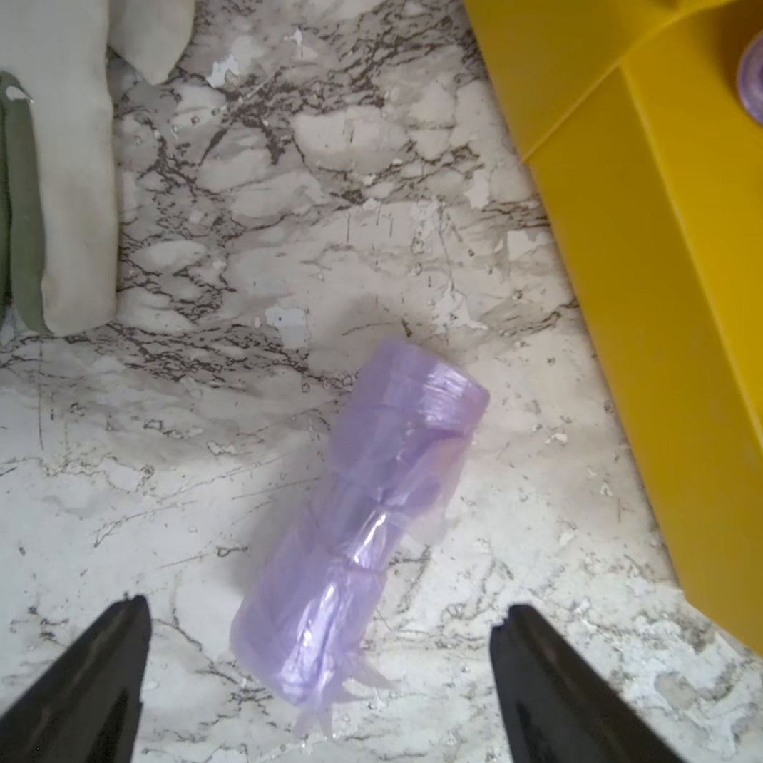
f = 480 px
Prompt: left/right distance from the fingertips to the purple roll @ column 406, row 423
I need it in millimeters. Tell me briefly.
Response: About 27mm to the right.

Prompt: For alignment with the purple roll @ column 406, row 423, how much vertical motion in the tool frame does the gripper need, in millimeters? Answer in a sentence.
Response: I'd say 5mm up.

Prompt: How much approach distance remains between the fingertips and the purple roll @ column 406, row 423, in millimeters? Tell me briefly.
Response: About 57mm, forward only.

